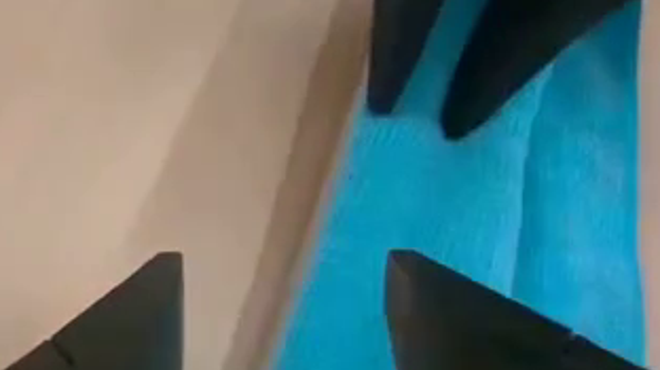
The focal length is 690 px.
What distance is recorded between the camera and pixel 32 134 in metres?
0.170

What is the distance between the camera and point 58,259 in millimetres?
160

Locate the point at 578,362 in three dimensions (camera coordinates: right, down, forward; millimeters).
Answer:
(24, 18, 74)

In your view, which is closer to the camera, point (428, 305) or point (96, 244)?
point (428, 305)

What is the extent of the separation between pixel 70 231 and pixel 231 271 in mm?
41

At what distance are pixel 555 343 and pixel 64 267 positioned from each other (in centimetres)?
11.9

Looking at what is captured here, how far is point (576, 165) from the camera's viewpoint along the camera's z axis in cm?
22.0

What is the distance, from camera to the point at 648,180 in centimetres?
23.4

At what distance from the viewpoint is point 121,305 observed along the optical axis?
0.081m

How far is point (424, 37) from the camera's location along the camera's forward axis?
20.0cm

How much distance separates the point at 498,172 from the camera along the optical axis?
0.208m

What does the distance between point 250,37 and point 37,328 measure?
10.4 cm

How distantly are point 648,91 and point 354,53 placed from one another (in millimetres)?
107

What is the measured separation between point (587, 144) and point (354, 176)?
0.078 metres

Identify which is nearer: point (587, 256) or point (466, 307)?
point (466, 307)

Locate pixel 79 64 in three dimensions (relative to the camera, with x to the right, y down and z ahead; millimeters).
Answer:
(-70, -34, 182)

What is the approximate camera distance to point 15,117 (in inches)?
6.69

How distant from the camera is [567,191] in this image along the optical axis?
8.44 inches

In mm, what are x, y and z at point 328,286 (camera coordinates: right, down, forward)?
(-1, 26, 178)

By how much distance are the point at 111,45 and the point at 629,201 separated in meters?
0.160

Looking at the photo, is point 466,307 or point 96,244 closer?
point 466,307
